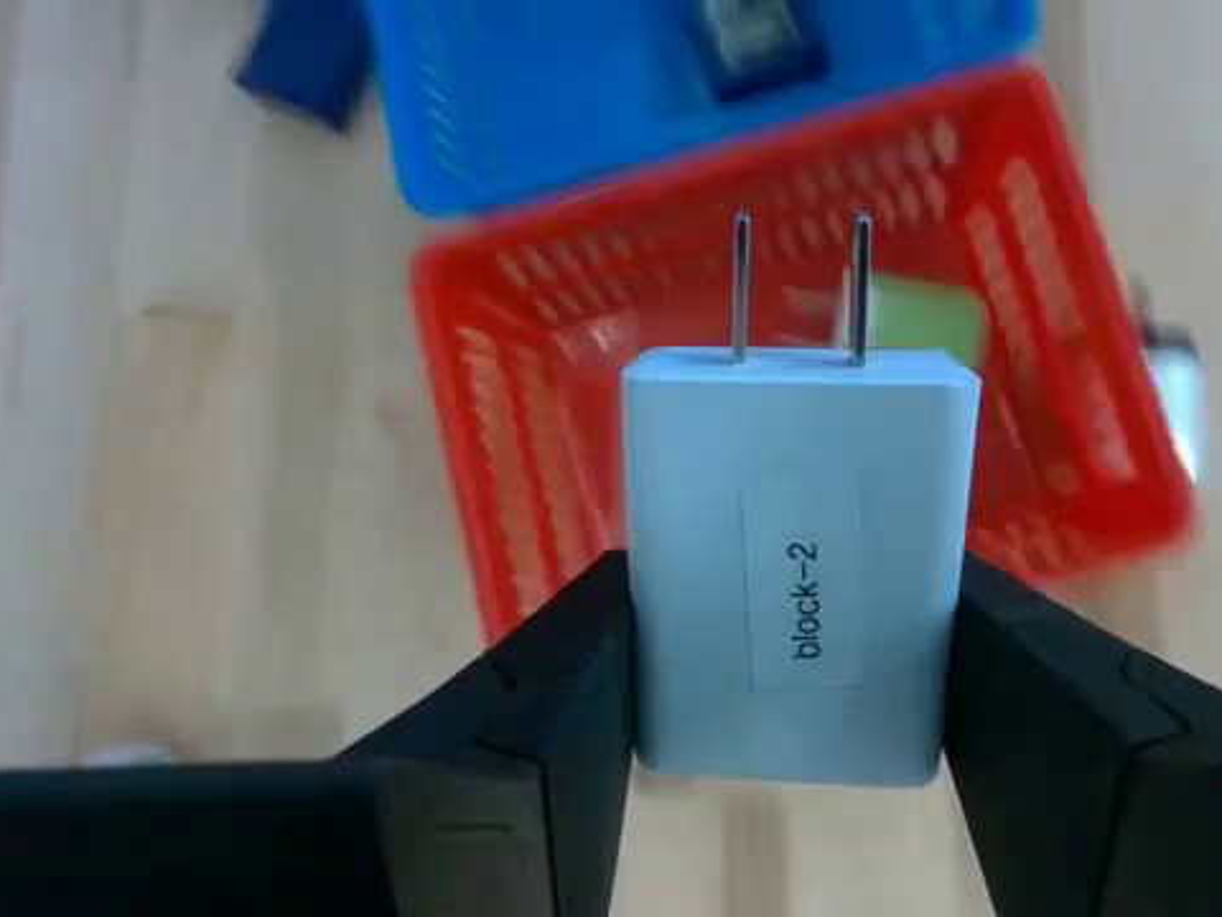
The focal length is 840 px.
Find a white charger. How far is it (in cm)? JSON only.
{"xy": [798, 447], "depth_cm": 8.5}
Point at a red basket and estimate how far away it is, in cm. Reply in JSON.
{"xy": [586, 278], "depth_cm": 22.8}
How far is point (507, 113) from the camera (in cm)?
26.3
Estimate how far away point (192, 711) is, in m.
0.257
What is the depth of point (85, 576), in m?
0.267
